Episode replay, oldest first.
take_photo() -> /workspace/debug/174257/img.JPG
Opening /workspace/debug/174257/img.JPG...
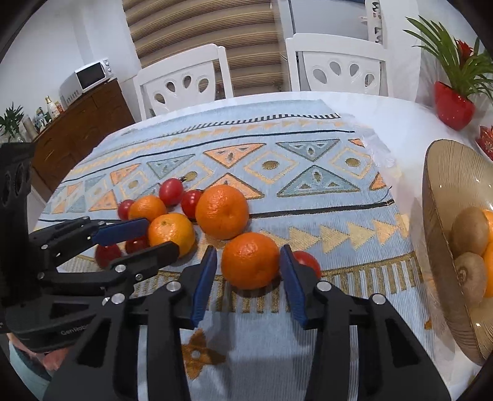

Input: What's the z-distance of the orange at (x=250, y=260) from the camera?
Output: 11.5 cm
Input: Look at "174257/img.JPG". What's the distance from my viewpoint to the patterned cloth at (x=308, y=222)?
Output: 16.2 cm
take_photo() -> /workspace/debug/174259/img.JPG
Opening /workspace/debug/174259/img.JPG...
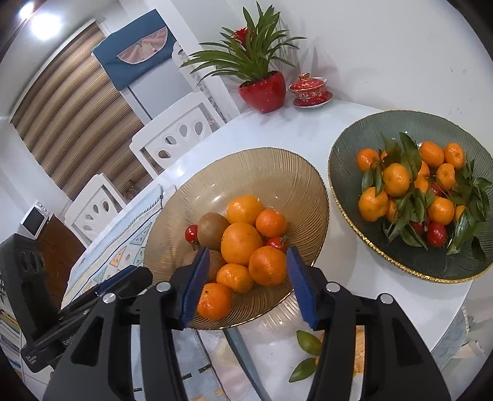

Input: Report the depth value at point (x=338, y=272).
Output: 19.3 cm
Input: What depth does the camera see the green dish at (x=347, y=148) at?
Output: 22.7 cm
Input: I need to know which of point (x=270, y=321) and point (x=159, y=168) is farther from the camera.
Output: point (x=159, y=168)
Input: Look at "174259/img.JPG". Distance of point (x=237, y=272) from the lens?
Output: 20.2 cm
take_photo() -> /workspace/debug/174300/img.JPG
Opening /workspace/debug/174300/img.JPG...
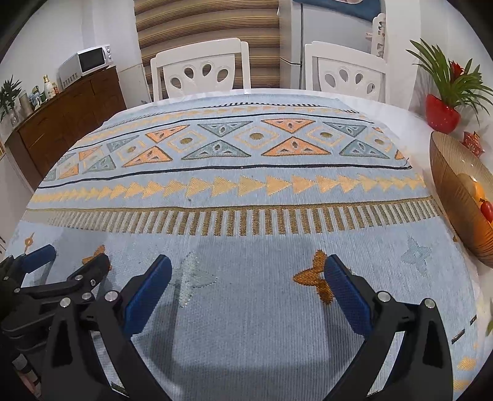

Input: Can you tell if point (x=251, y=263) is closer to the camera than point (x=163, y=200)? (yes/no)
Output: yes
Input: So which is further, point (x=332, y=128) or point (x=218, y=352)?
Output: point (x=332, y=128)
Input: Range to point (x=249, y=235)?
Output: 15.1 cm
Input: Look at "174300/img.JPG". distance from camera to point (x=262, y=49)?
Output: 123.3 cm
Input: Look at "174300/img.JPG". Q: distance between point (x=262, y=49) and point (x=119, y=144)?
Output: 159.2 cm
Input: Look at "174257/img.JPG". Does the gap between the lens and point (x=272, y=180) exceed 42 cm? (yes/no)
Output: no
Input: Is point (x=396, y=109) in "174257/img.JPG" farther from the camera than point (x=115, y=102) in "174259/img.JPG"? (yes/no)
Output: no
